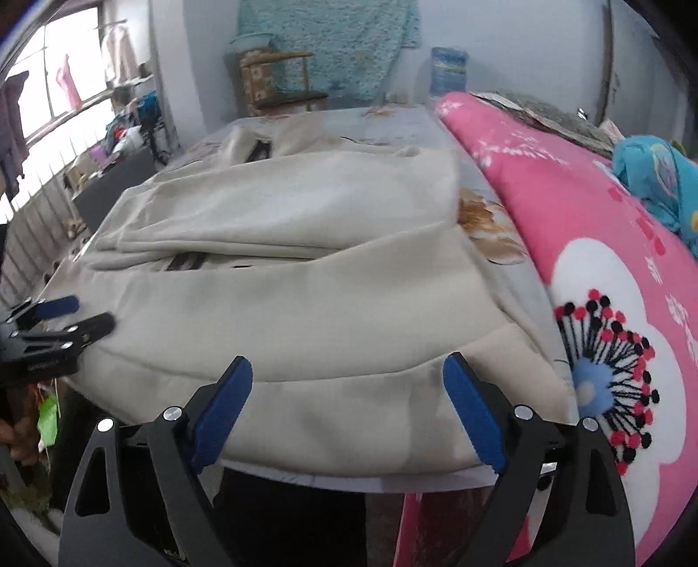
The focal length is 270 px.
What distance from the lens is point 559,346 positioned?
0.405ft

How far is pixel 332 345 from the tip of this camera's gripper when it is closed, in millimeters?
20

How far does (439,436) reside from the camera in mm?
102

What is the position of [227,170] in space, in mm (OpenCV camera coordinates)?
(-149, -150, 293)

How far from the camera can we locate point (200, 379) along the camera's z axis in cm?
13.2

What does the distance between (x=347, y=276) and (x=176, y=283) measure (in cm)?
13.2

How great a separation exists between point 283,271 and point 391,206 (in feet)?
0.308

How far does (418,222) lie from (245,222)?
0.139 meters

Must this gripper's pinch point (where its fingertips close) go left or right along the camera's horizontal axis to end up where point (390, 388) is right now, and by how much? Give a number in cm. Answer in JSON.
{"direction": "right", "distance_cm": 2.0}

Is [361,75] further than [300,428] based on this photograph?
Yes

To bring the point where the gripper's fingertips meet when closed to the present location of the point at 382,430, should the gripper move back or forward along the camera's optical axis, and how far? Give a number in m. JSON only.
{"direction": "back", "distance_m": 0.019}

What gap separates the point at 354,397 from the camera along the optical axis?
4.80 inches

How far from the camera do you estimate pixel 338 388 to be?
125 mm

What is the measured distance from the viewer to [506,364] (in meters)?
0.104

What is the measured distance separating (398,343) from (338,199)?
0.127 m

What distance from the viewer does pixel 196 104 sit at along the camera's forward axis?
1.220m

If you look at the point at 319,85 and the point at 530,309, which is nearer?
the point at 530,309

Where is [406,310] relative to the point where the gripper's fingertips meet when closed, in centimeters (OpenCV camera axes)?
(3.3, -2.4, 2.1)

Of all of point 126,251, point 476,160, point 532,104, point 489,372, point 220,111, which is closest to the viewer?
point 489,372

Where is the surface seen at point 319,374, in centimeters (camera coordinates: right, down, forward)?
(-1.4, 4.5, 13.6)

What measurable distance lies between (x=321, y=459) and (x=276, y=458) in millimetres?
22

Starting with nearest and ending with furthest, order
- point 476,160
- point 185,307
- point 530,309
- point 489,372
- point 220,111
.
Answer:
point 489,372
point 530,309
point 185,307
point 476,160
point 220,111

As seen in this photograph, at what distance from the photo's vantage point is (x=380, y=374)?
0.418 feet

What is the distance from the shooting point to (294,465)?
10.7 centimetres

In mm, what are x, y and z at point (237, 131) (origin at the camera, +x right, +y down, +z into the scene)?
(-165, -240, 333)

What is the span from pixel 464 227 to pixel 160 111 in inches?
87.58
